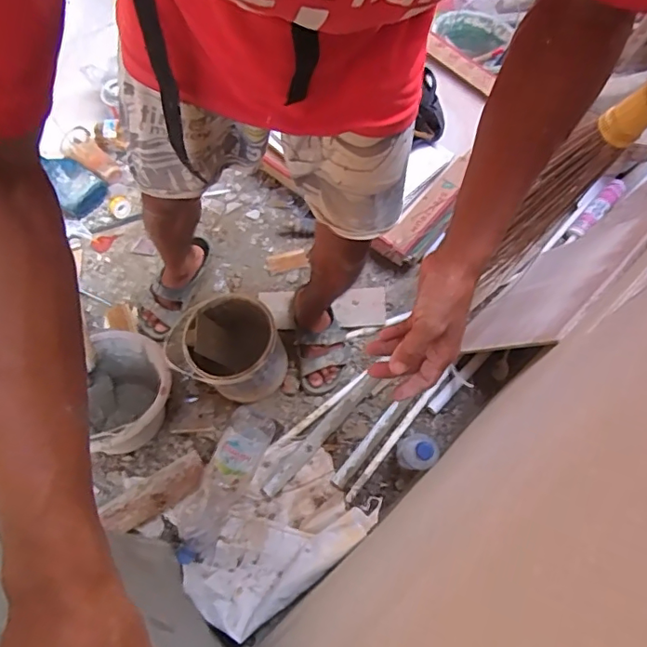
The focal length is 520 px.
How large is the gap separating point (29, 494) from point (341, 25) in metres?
0.357

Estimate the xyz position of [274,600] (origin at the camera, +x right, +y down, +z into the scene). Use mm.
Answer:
(-83, 469, 889)

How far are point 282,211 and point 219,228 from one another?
163 mm

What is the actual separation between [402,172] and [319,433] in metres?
0.569

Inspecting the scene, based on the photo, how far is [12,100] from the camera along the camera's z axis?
0.792 feet

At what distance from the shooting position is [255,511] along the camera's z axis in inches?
39.93

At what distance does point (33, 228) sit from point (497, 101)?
1.219ft

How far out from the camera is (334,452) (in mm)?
1062

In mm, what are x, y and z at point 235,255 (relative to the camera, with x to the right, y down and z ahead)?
(-216, -168, 1275)

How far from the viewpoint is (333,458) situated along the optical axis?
1060 mm

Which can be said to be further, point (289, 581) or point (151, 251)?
point (151, 251)

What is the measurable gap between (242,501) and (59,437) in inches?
31.12

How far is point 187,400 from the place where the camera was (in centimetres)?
110.5

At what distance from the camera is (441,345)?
1.549ft

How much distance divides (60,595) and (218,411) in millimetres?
843

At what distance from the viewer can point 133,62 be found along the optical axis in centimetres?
55.7

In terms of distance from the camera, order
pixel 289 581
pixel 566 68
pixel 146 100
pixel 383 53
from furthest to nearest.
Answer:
1. pixel 289 581
2. pixel 146 100
3. pixel 383 53
4. pixel 566 68

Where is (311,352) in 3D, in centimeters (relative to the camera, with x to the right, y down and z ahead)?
(-2.5, 6.3, 113.0)

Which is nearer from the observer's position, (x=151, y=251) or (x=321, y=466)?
(x=321, y=466)

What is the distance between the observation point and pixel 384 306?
1.198m

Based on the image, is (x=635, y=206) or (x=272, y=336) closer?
(x=272, y=336)

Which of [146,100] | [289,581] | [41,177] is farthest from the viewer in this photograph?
[289,581]

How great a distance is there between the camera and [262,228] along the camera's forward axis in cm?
130.7
